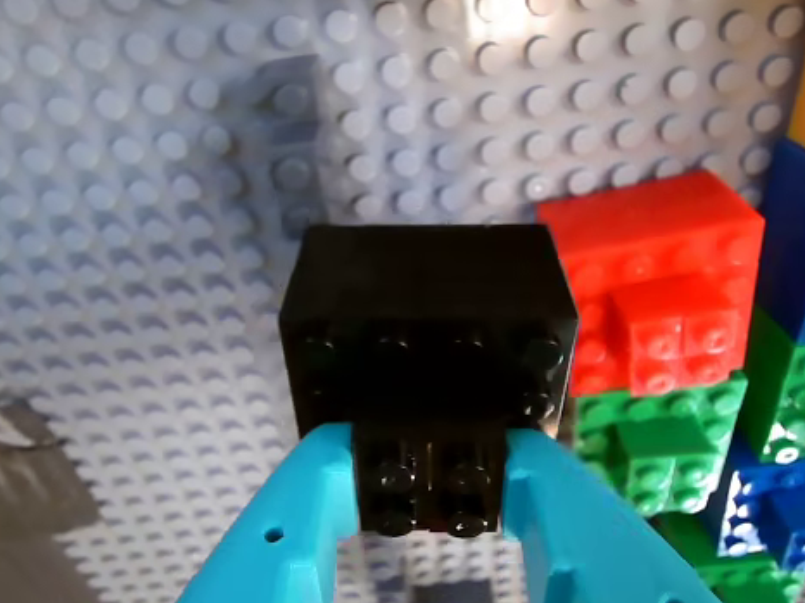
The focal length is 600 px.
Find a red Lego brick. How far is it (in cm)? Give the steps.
Position in the image: (659, 253)
Opposite edges: (644, 183), (683, 385)
Size in the image = sqrt((683 - 644)^2 + (385 - 183)^2) = 206 px
True size: about 3.4 cm
Distance = focal length * true size / size in the image = 600 * 3.4 / 206 = 9.9 cm
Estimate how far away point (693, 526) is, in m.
0.150
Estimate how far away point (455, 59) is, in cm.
9.3
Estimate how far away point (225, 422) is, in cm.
13.3
